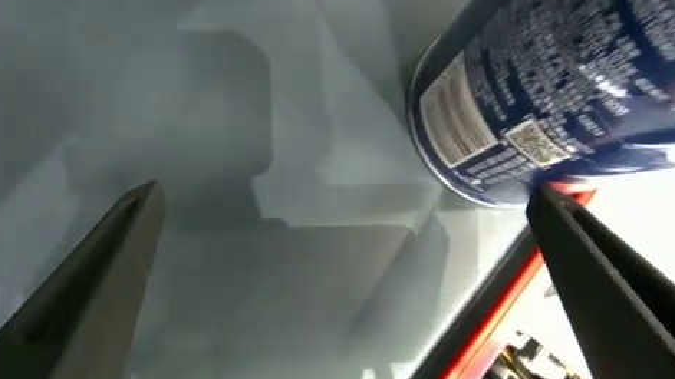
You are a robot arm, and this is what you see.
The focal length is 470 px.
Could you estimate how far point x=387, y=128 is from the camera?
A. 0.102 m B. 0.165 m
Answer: B
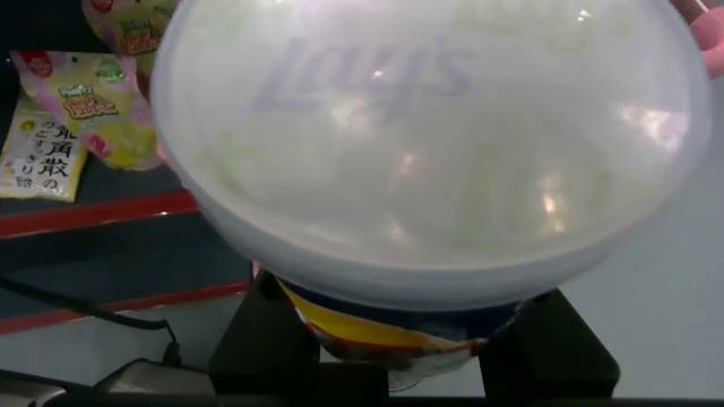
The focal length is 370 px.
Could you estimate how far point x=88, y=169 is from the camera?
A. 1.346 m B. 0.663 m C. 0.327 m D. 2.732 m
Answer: B
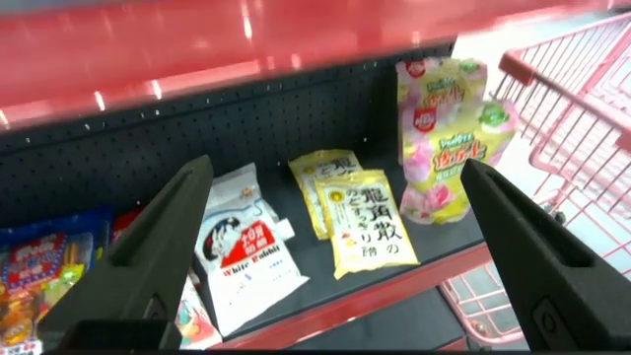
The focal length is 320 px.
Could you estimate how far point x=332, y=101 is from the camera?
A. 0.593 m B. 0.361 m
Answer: A
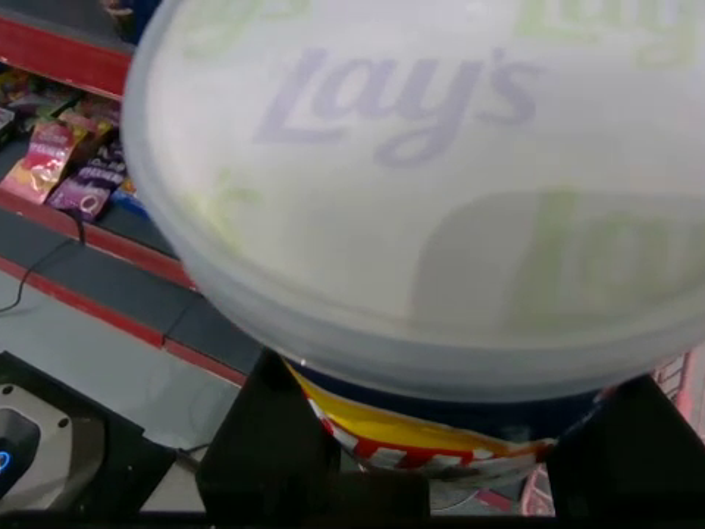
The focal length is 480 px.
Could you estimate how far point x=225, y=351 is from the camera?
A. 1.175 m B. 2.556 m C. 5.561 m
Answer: A
